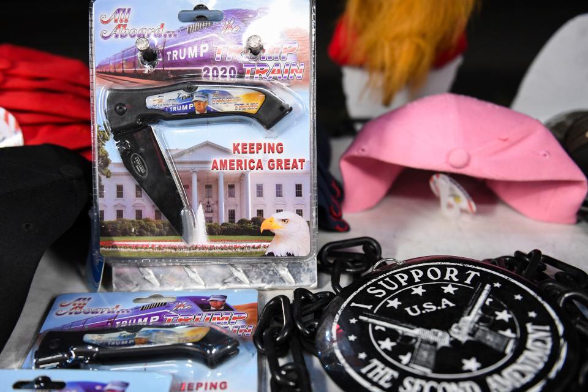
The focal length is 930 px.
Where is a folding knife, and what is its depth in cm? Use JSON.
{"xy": [133, 346], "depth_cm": 52.5}
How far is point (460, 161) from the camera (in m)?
0.65
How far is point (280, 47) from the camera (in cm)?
57.5
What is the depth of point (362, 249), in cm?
63.1
